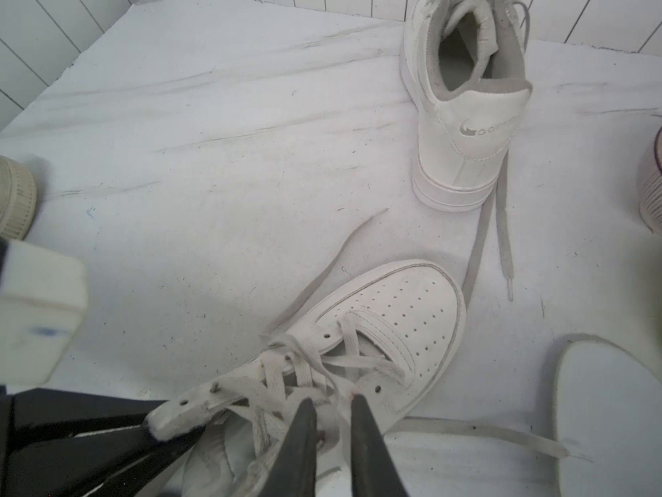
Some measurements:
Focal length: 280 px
With zero at the image's left edge, would a horizontal ruler reading at the shoe near (x=402, y=314) exceed one at the white insole near (x=621, y=424)?
Answer: no
Which side of the white insole near (x=621, y=424) is its near side to the gripper, left or right, as the camera sees it?
Answer: left
Treating the picture as a map oriented with south at the top, which is further south: the shoe near (x=402, y=314) or the white insole near (x=621, y=424)?
Answer: the shoe
